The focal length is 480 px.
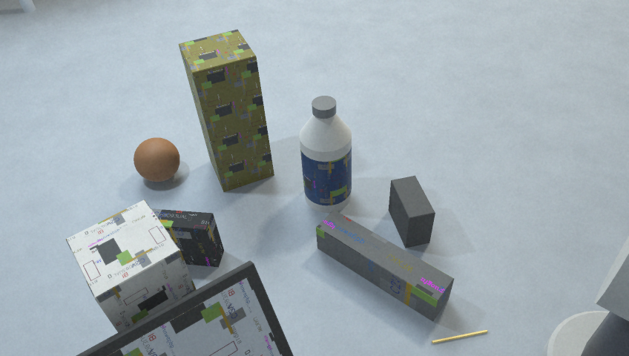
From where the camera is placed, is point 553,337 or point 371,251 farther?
point 371,251

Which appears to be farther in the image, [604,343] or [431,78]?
[431,78]

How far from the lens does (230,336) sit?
1.276 ft

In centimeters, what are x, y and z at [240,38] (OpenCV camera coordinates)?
(-9.6, -18.0, 62.2)

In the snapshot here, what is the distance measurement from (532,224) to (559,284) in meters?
0.09

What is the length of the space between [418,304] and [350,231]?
118 mm

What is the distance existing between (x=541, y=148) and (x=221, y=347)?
59.0 centimetres

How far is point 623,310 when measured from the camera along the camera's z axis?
1.168 ft

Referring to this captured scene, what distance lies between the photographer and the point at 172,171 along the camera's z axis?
0.71 metres

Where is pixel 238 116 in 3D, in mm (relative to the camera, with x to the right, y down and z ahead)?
(-101, -82, 637)

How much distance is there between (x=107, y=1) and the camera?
1217 millimetres

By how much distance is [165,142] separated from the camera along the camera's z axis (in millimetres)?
711

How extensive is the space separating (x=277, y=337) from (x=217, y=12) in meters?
0.93

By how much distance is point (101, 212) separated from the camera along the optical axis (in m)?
0.70

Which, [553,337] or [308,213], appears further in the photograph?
[308,213]

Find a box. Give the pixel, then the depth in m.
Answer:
(193, 236), 0.578 m

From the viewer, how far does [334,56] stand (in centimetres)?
97.3

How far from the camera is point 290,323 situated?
0.56 meters

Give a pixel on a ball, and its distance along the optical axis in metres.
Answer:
[156, 159], 0.693 metres
